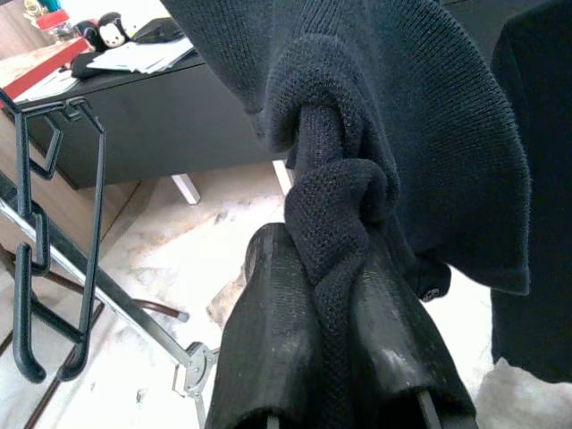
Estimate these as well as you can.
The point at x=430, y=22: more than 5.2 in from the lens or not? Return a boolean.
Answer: False
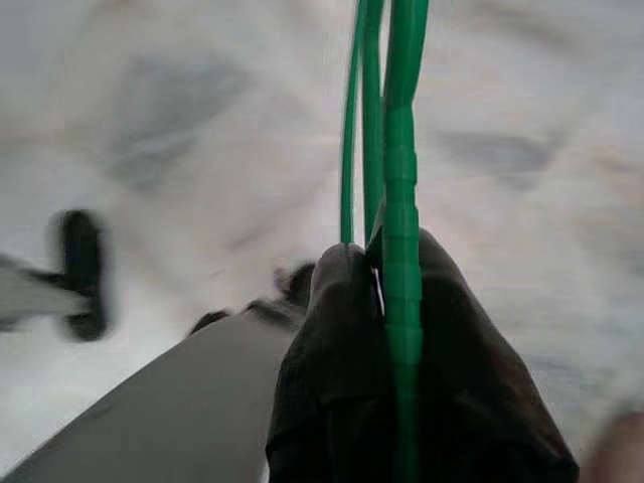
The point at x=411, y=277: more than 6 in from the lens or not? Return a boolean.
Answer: False
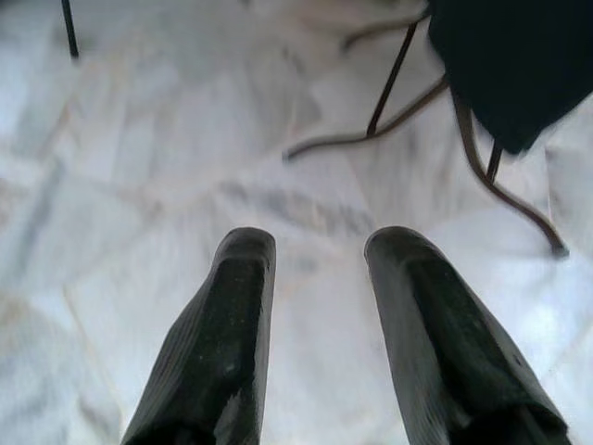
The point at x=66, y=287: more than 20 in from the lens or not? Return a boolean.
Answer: True
